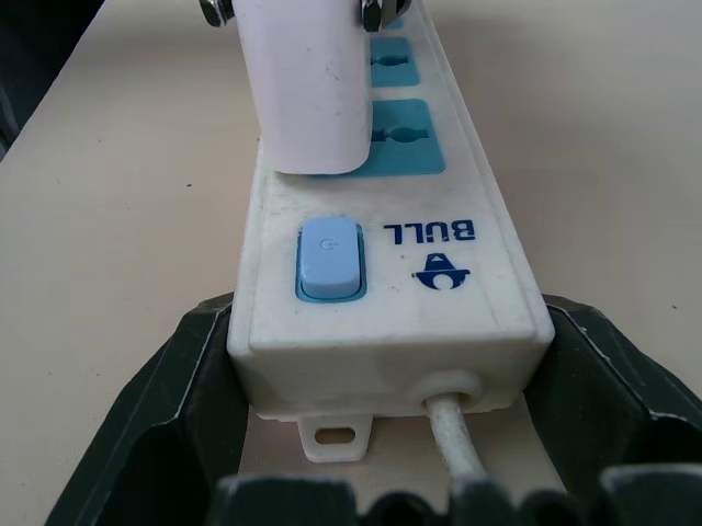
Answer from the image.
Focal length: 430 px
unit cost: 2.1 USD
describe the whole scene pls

A white BULL power strip with blue sockets and a blue switch lies on a light beige surface, with its cord coming out of the near end. A white rounded object sits over the sockets, and dark gripper fingers flank the strip at the bottom of the frame.

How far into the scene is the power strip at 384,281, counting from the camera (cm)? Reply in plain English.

The distance from the camera to the power strip at 384,281 is 8 cm.

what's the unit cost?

2.1 USD

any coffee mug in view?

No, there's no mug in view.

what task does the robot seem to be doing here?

Probably handling or gripping a power strip

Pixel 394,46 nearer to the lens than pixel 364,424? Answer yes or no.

no

